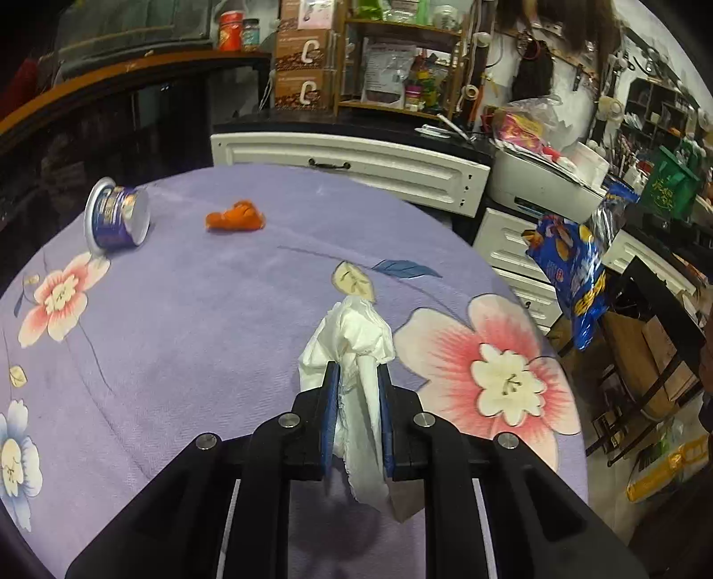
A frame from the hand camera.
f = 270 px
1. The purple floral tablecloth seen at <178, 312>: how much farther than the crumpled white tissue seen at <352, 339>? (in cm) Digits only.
6.6
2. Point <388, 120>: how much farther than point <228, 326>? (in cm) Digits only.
50.2
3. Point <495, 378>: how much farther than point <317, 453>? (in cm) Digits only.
10.2
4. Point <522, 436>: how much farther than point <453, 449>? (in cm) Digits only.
7.4
